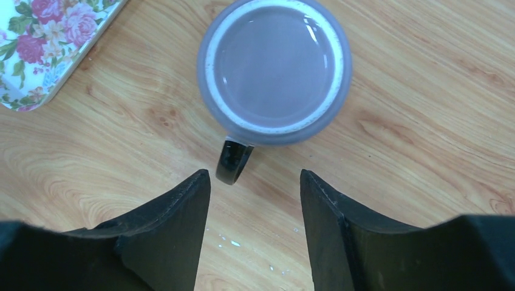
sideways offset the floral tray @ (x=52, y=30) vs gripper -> Probably 17.0 cm to the left.
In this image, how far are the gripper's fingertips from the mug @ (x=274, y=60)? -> roughly 6.5 cm
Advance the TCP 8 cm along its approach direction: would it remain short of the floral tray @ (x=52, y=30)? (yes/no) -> yes
